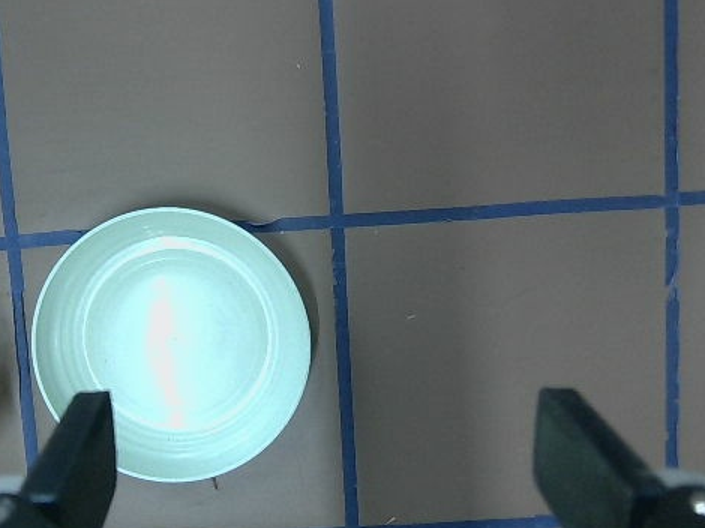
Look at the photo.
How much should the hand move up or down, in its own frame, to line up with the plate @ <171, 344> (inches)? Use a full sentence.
In gripper coordinates, the vertical correction needed to align with the plate @ <171, 344> is 4.5 in down.

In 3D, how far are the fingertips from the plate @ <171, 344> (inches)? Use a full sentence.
The Euclidean distance from the gripper fingertips to the plate @ <171, 344> is 14.5 in.

